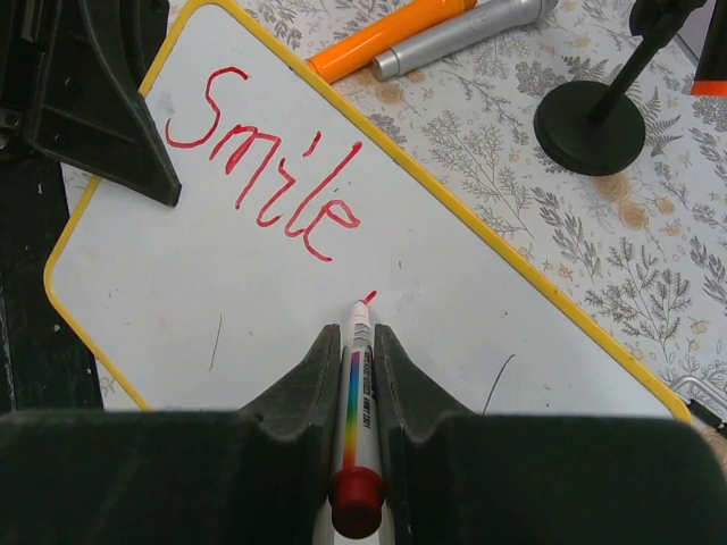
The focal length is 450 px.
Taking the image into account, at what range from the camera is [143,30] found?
0.241 meters

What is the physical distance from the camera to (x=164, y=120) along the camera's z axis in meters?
0.228

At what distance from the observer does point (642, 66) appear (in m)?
0.387

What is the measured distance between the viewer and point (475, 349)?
0.189 m

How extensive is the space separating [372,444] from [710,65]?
0.356 metres

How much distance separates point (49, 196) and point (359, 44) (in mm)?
352

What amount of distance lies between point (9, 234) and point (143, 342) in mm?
287

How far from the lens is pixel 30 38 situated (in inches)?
8.48

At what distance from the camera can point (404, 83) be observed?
0.494 m

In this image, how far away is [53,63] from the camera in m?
0.219

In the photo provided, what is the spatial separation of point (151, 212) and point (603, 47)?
1.782 ft

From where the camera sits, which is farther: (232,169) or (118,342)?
(118,342)

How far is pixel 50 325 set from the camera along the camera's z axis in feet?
1.290

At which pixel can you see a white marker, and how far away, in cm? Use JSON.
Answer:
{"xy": [360, 386], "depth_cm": 11.0}

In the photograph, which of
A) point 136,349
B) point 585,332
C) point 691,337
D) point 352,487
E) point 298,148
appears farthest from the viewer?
point 691,337

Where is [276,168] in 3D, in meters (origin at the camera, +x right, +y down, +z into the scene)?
(-0.041, -0.052, 0.212)

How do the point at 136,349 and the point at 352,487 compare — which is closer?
the point at 352,487

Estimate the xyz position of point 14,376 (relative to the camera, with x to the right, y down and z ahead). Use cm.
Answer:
(-29.8, 8.4, 37.6)
